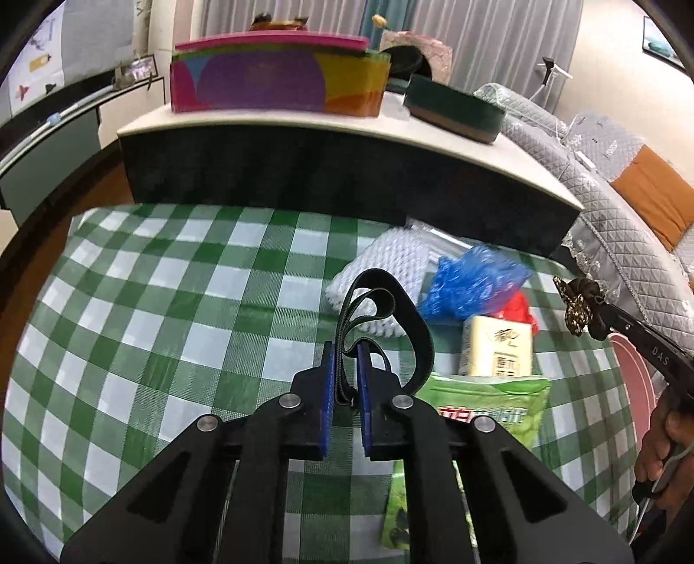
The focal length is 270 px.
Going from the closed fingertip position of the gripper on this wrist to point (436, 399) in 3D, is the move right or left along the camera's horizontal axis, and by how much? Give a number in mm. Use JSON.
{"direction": "right", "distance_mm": 51}

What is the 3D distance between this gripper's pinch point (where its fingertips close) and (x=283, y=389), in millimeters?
57

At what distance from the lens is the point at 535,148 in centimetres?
86.0

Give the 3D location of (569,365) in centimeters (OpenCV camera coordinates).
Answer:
(23.1, 8.6, 19.6)

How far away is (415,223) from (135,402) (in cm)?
28.2

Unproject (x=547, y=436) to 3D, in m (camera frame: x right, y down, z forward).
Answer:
(0.166, 0.127, 0.147)

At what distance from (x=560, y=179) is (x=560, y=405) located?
0.990 metres

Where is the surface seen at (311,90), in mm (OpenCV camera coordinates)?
(-35, -185, 207)

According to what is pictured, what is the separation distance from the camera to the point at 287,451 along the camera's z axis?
2.36 inches

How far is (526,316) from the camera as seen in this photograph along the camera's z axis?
20.1 cm

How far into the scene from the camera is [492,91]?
1.134 meters

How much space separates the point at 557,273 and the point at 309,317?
13.42 inches

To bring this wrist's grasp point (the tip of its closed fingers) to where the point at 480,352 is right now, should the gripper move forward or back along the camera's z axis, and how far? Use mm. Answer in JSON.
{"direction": "forward", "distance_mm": 26}

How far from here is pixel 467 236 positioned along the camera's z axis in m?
0.289

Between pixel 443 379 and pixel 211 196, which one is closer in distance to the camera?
pixel 443 379

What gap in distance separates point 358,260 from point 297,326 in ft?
0.215

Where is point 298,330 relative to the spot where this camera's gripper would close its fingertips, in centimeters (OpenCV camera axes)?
(-3.4, -0.1, 5.4)

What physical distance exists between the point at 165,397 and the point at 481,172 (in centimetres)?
32.9

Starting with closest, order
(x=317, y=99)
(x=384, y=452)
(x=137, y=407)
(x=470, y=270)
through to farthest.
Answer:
1. (x=384, y=452)
2. (x=137, y=407)
3. (x=470, y=270)
4. (x=317, y=99)

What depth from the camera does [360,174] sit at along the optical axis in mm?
241

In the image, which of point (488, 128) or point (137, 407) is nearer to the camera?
point (137, 407)

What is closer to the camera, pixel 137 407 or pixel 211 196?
pixel 137 407

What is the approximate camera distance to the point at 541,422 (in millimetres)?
155

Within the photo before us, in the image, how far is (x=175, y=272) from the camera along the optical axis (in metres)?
0.196

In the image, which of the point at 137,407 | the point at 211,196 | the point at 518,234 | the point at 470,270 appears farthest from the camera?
the point at 518,234

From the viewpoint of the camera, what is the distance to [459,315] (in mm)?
179

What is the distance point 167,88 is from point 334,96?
5.455 feet
